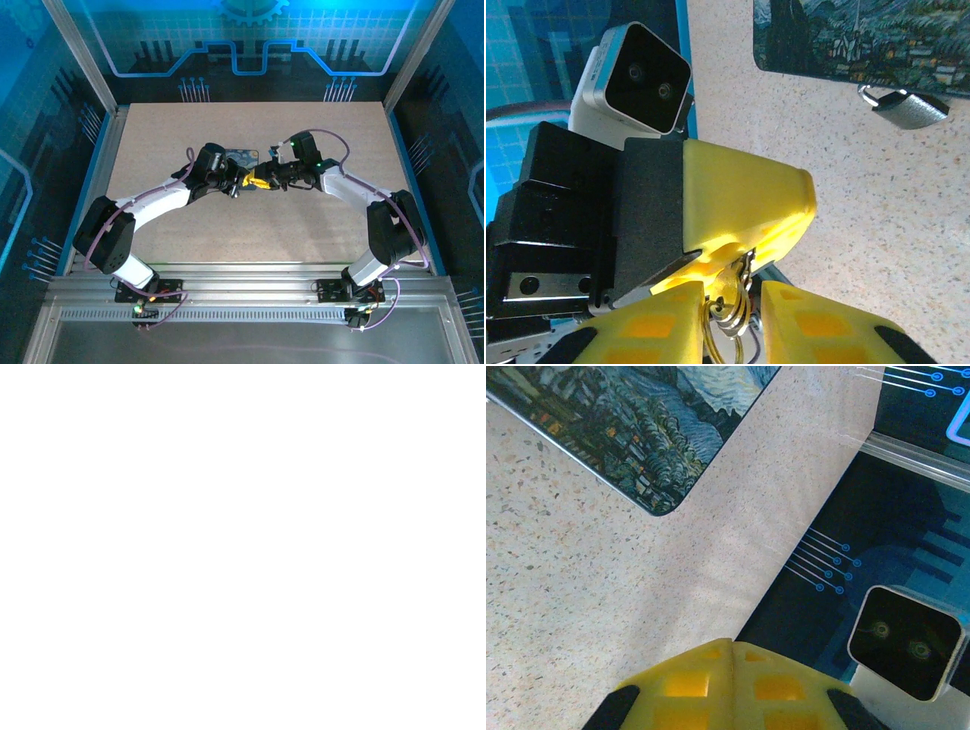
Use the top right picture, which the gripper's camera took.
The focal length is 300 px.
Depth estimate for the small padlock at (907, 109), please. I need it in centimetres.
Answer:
Close to 17.4 centimetres.
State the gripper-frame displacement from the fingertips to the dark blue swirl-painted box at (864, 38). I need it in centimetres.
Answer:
Looks like 6.0 centimetres to the right, 7.3 centimetres up and 8.3 centimetres forward.
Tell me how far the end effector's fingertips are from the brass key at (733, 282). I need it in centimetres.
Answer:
Around 0.6 centimetres to the brass key at (733, 282).
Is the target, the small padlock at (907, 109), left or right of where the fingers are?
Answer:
The small padlock at (907, 109)? right.
